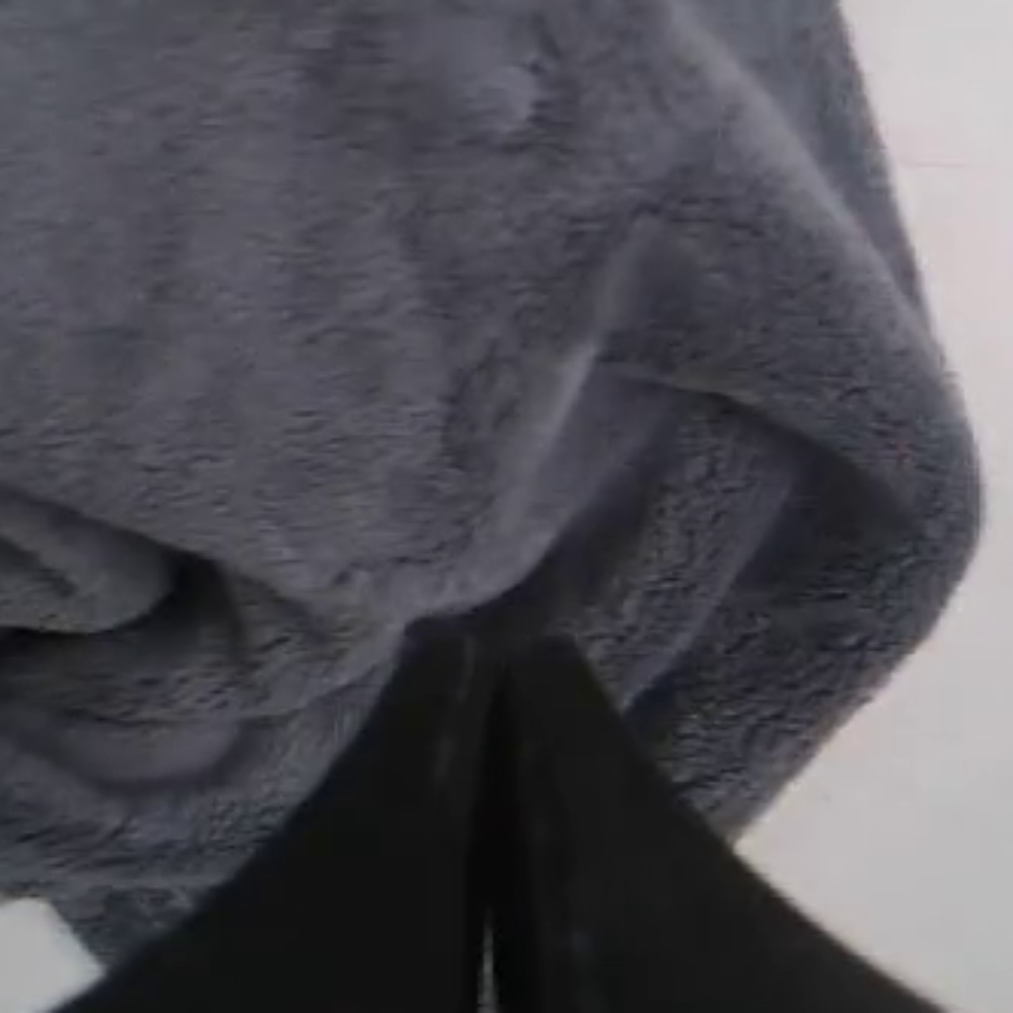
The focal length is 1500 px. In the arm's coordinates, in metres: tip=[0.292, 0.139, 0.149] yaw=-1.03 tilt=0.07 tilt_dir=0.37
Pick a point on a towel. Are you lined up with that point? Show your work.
Towel: pixel (156, 220)
Going straight down, the gripper lands at: (471, 494)
Offset right in the picture ≈ -0.039 m
Offset up in the picture ≈ 0.035 m
Picture right, in the arm's axes = (cos(yaw), sin(yaw)) = (cos(-1.03), sin(-1.03)) = (0.515, -0.857)
Picture up, in the arm's axes = (-sin(yaw), cos(yaw)) = (0.857, 0.515)
Move = offset right × picture right + offset up × picture up = -0.039 × (0.515, -0.857) + 0.035 × (0.857, 0.515) = (0.010, 0.051) m
New position = tip + move = (0.292, 0.139) + (0.010, 0.051) = (0.302, 0.190) m
Distance to move = √(0.010² + 0.051²) = 0.052 m
Lined up (within 0.02 m)? 0.052 ≥ 0.02, so no
